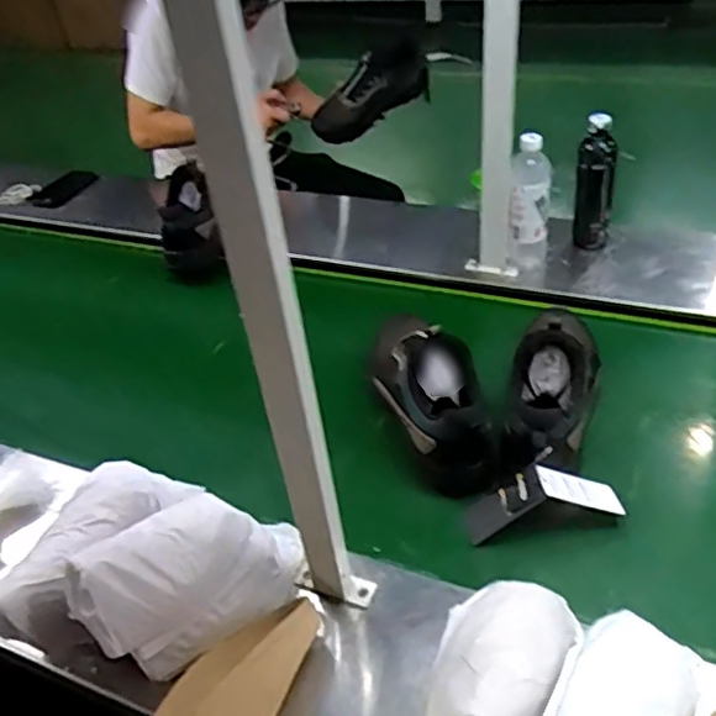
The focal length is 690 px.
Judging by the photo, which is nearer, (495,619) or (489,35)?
(495,619)

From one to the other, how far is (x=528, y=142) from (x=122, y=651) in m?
0.876

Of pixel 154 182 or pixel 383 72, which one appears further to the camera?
pixel 154 182

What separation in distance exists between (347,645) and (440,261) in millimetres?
846

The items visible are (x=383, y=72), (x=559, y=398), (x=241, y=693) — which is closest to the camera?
(x=241, y=693)

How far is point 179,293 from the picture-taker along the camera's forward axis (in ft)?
4.347

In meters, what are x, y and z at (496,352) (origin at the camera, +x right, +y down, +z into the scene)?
(0.202, -0.008, 1.012)

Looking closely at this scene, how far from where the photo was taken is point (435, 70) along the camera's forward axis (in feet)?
8.656

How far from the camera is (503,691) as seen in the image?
1.892ft

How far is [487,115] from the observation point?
101.8 cm

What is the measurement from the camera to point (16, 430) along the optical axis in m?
1.185

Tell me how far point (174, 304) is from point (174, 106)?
582 mm

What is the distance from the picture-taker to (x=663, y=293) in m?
1.208

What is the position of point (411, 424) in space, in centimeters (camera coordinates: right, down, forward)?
(6.7, 8.3, 87.3)

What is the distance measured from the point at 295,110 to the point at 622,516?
3.851 ft

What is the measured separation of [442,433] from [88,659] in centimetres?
45.7

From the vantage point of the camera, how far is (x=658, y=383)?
42.34 inches

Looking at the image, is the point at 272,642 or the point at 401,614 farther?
the point at 401,614

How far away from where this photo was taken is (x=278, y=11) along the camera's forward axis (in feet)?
5.248

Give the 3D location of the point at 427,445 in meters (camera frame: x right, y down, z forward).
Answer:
(0.085, 0.106, 0.847)

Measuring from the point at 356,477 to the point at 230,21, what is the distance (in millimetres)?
628

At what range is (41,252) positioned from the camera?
5.010 ft

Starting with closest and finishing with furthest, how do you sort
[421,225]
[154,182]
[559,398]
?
[559,398]
[421,225]
[154,182]
